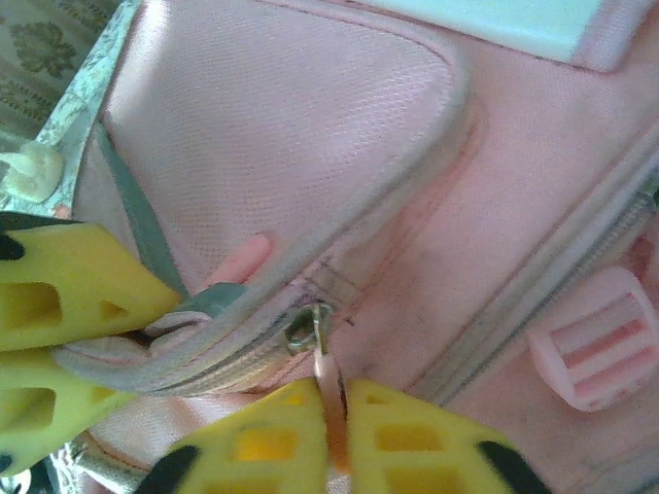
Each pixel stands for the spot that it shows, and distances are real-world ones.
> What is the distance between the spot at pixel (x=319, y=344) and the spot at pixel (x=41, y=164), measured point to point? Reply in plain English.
The distance from the spot at pixel (x=319, y=344) to the spot at pixel (x=41, y=164) is 462 millimetres.
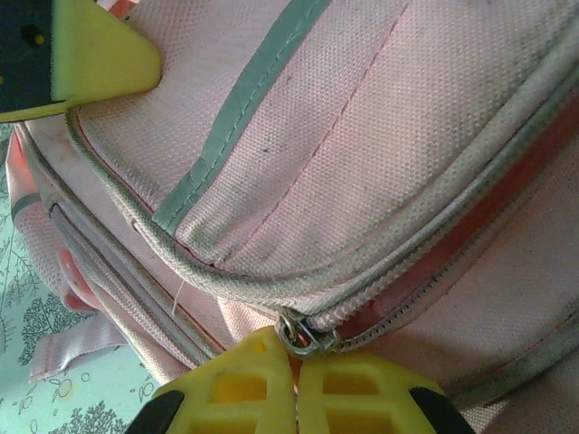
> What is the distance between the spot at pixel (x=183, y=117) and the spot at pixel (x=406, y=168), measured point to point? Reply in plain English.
The distance from the spot at pixel (x=183, y=117) to the spot at pixel (x=406, y=168) is 76 millimetres.
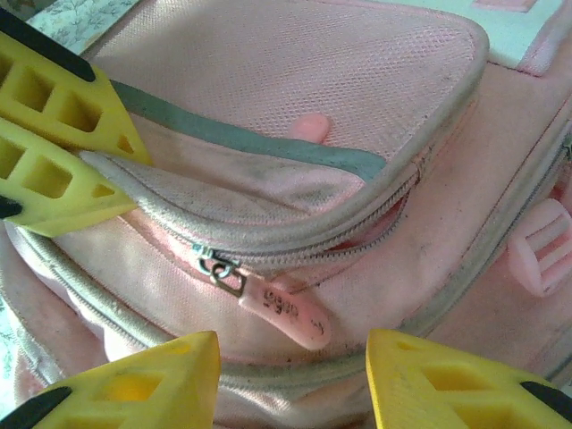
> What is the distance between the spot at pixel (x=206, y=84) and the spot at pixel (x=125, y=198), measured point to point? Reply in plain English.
The distance from the spot at pixel (x=206, y=84) to the spot at pixel (x=125, y=198) is 67 millimetres.
